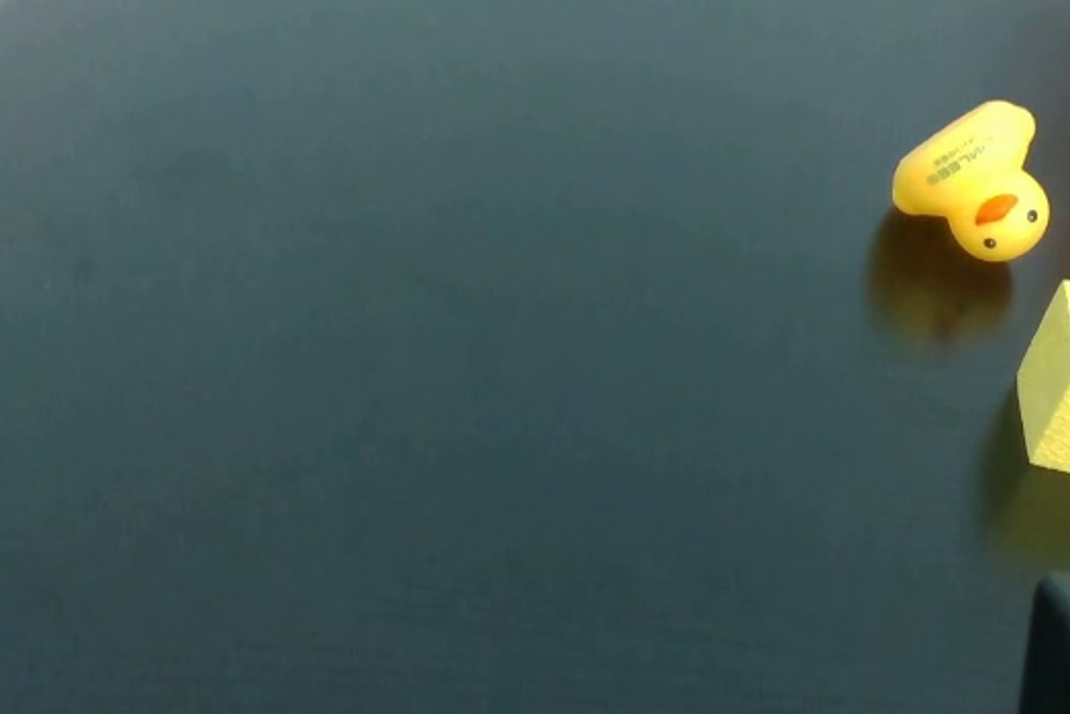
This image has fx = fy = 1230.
1. How much jaw opening does the duck require (centimetres)? Just the number.
4.4
